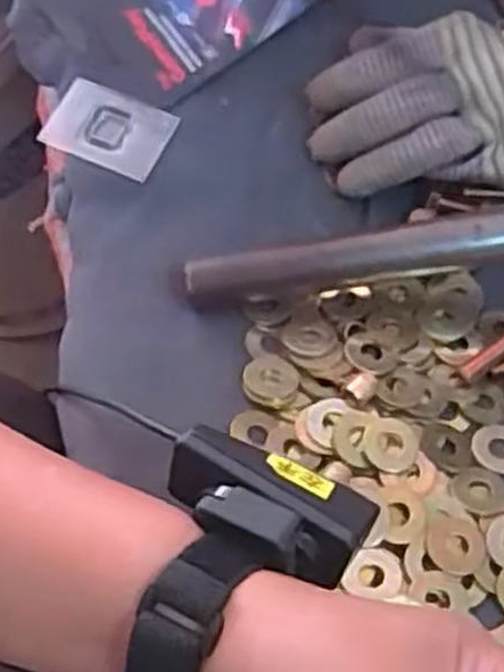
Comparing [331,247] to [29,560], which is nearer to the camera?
[29,560]

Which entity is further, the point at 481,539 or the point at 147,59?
the point at 147,59

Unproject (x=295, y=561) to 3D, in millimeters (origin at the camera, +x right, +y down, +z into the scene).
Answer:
(14, 71, 278)

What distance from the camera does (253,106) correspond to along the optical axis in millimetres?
485

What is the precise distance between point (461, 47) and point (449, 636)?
301mm

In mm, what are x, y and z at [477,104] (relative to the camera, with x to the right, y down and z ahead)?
(109, -110, 454)

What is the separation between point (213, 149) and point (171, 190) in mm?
33

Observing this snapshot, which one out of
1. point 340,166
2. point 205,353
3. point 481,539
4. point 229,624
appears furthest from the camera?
point 340,166

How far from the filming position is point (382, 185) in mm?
458

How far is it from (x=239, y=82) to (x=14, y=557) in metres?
0.297

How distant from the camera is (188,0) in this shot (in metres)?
0.495

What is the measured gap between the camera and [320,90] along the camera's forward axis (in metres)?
0.470

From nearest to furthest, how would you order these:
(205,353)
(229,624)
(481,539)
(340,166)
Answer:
(229,624) → (481,539) → (205,353) → (340,166)

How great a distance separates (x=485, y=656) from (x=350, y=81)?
300 mm

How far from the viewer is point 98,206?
46.6cm

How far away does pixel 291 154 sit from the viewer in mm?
476

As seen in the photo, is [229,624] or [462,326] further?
[462,326]

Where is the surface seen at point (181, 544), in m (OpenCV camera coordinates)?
(-0.022, 0.065, 0.275)

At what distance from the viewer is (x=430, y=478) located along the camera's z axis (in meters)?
0.379

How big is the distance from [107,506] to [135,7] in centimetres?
30.6

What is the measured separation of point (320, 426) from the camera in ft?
1.274

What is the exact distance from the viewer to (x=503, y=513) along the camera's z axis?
0.373 meters

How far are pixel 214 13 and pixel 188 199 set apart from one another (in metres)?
0.106
